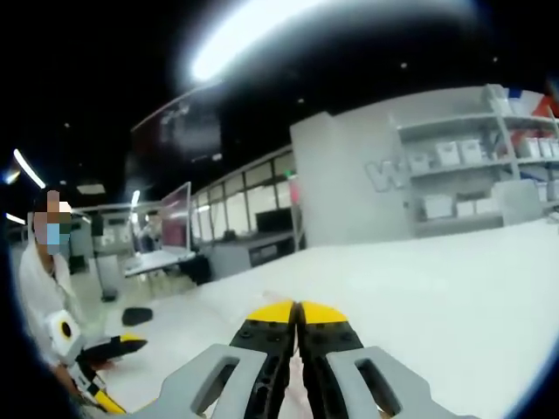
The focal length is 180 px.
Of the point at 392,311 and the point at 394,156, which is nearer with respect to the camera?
the point at 392,311

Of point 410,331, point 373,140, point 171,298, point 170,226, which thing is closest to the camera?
point 410,331

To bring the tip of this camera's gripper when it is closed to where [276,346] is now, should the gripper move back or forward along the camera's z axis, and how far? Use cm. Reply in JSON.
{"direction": "back", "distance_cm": 6.8}

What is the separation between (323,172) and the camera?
282.7 cm

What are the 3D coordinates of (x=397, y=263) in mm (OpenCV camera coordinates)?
(379, 167, 569)

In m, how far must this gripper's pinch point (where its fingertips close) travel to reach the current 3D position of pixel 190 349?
0.28

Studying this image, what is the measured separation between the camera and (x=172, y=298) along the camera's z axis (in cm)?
46.6

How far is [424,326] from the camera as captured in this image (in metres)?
0.21

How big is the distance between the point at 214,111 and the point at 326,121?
2.64 meters

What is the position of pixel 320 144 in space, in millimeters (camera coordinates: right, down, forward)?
(456, -1168, 2815)

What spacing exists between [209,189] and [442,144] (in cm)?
577.6

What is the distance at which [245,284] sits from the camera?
0.62 metres

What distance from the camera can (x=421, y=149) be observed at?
1905 millimetres

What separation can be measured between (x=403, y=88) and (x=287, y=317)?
303.3 cm

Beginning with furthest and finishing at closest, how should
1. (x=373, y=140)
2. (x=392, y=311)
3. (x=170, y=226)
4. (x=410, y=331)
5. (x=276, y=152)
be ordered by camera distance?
(x=276, y=152), (x=373, y=140), (x=170, y=226), (x=392, y=311), (x=410, y=331)

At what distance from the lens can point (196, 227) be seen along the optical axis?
5570 millimetres

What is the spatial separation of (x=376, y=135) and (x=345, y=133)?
1.663ft

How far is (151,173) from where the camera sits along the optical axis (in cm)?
59.5

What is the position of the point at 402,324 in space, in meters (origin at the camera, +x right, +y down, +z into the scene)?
(0.192, 0.188, 0.239)

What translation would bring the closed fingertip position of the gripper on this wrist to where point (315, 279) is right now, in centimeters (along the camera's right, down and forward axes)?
(6.7, 15.4, 45.5)

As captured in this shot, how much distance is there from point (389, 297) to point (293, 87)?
8.739ft

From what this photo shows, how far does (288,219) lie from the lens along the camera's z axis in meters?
3.04

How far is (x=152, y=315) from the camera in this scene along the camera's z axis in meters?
0.32

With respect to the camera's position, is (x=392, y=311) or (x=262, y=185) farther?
(x=262, y=185)

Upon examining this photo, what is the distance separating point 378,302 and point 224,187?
17.034 ft

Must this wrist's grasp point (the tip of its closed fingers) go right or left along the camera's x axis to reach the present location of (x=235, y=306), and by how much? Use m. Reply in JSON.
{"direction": "left", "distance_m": 0.158}

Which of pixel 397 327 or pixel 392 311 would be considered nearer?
pixel 397 327
